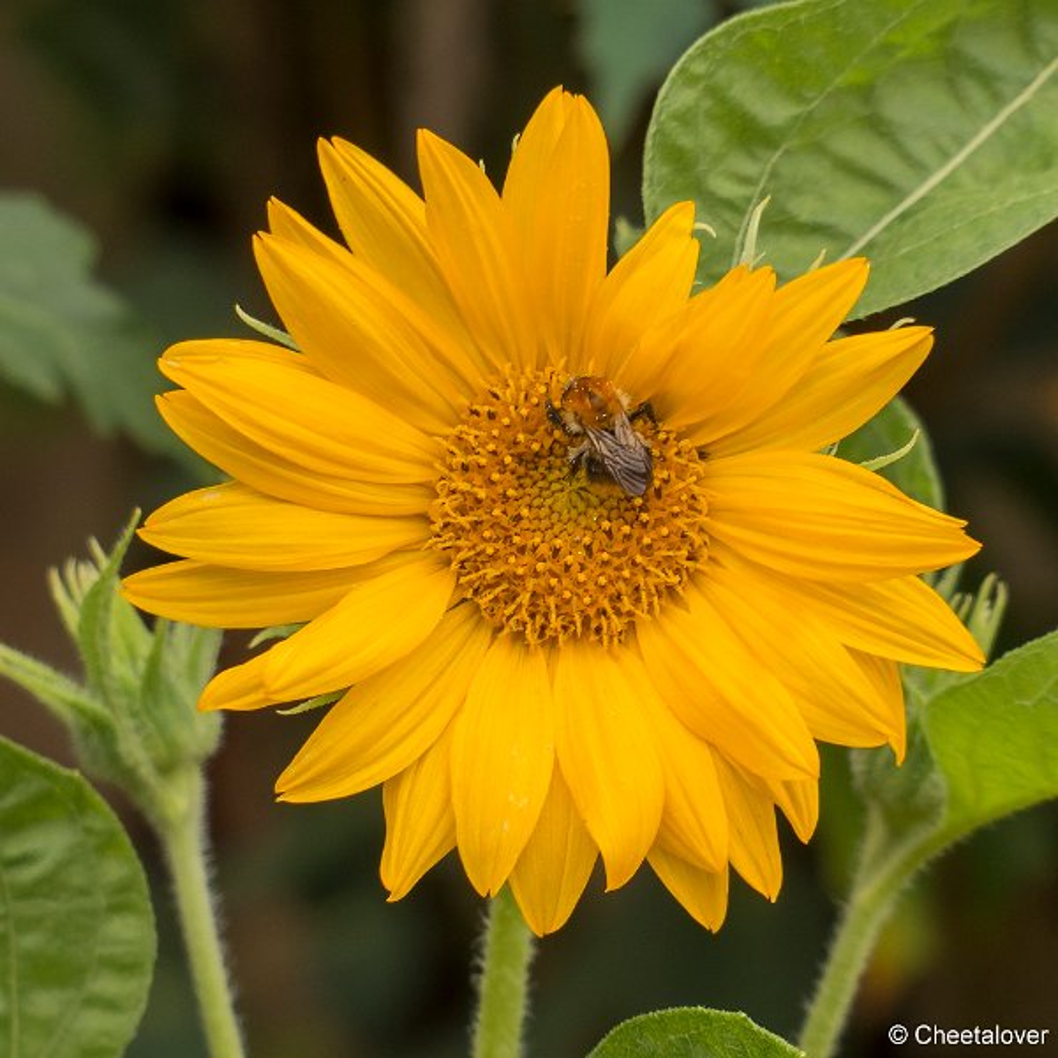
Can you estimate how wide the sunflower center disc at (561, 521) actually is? 2.9 cm
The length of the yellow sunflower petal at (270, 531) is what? 2.8 cm
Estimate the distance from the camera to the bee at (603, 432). 29.8 cm
